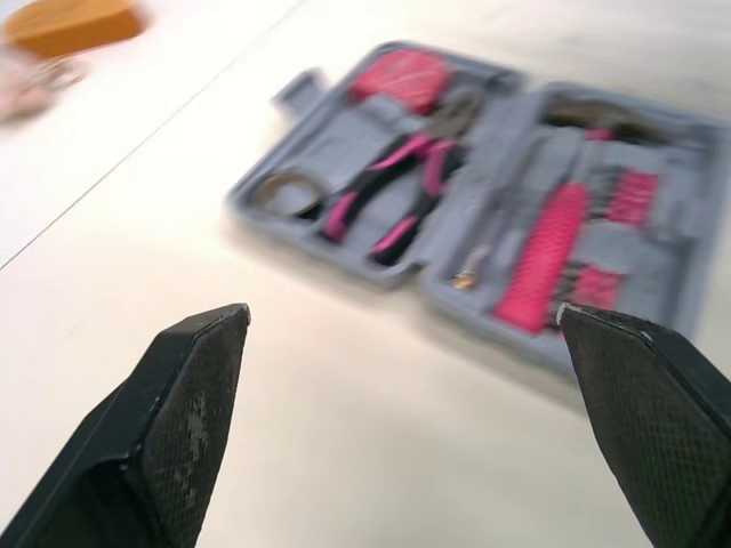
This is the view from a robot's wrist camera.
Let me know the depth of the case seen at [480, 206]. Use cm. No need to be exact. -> ~24cm
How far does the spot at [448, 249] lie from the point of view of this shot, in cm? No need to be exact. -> ~23cm
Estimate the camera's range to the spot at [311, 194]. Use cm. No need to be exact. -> ~27cm
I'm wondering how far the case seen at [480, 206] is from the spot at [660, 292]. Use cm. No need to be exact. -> ~10cm
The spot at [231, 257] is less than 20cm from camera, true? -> no
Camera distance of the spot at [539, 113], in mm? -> ~289mm
